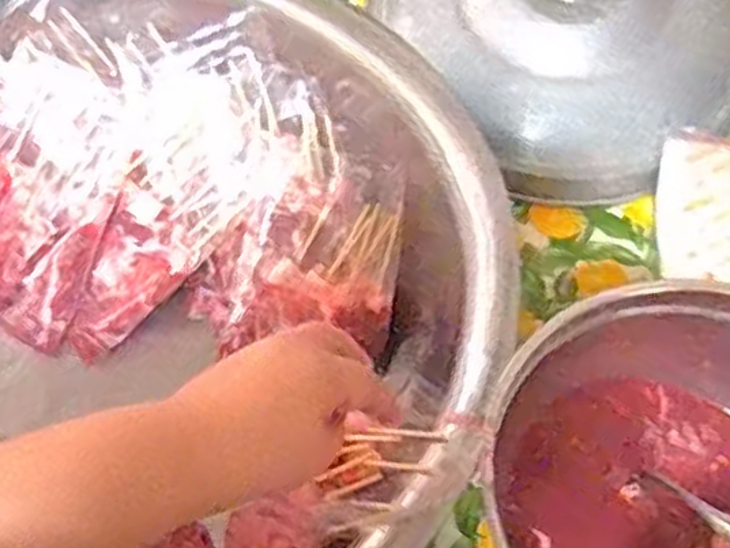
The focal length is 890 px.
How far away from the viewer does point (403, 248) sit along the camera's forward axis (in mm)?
715

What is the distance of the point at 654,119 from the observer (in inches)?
31.89

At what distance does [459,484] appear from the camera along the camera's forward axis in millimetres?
562

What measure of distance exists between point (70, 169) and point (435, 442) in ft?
1.243

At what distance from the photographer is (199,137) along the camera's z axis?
2.424 feet

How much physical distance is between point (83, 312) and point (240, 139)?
7.68 inches

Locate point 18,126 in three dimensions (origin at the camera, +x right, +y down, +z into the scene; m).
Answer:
(-0.291, -0.124, 0.725)

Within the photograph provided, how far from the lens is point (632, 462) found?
66.4cm

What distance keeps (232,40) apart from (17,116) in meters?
0.191

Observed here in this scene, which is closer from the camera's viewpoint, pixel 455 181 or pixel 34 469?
pixel 34 469

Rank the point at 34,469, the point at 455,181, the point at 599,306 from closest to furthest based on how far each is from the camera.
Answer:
the point at 34,469, the point at 599,306, the point at 455,181

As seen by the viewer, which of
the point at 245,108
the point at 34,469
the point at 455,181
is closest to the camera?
the point at 34,469

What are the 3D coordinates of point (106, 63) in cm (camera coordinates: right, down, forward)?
(-21.9, -17.8, 74.3)

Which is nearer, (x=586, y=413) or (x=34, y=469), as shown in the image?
(x=34, y=469)

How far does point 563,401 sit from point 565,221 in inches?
8.07

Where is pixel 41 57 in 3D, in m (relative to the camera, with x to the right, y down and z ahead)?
(-0.272, -0.181, 0.733)

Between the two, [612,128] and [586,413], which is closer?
[586,413]

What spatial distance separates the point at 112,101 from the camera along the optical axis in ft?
2.405

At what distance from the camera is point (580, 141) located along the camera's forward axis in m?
0.820

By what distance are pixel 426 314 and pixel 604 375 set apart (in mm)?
136

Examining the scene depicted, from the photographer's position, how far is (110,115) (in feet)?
2.399

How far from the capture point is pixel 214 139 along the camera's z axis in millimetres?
741

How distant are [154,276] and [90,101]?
15.6 cm
